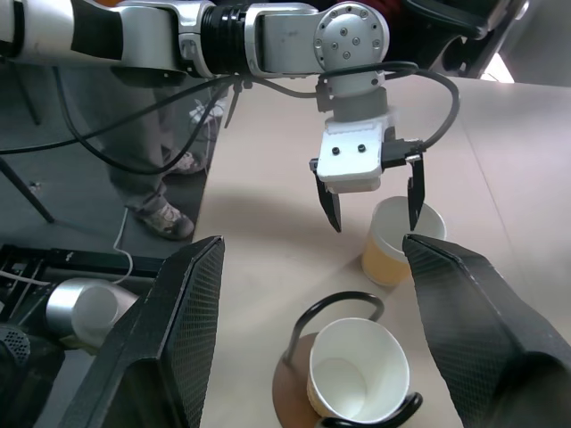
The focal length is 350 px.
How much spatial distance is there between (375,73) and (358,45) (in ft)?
0.081

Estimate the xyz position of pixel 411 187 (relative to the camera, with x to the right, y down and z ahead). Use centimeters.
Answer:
(11.1, -2.3, 29.8)

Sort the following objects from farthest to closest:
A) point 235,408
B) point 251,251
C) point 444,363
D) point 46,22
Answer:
point 251,251
point 235,408
point 46,22
point 444,363

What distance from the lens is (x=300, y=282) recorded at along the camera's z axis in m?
0.393

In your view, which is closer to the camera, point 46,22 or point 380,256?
point 46,22

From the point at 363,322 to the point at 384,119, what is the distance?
161mm

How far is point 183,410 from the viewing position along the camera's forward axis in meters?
0.065

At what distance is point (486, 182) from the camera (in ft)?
1.659

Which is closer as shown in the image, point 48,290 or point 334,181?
point 334,181

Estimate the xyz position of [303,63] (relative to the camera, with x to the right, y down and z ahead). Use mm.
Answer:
(18, -123, 285)

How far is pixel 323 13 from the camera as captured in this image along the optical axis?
0.872ft

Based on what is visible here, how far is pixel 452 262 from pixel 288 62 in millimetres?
253

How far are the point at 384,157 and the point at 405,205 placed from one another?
116 mm

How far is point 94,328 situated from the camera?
411mm

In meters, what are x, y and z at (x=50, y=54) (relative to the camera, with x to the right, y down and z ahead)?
(-0.173, -0.120, 0.260)

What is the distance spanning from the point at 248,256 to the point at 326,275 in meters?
0.092

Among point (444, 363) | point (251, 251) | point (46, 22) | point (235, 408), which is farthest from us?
point (251, 251)

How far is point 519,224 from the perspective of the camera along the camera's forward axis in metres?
0.465

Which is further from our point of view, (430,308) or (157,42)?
(157,42)

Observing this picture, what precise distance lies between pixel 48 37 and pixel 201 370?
282mm

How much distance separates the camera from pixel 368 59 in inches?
10.57

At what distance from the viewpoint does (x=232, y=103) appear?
1.798 feet

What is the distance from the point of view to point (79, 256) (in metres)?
1.004
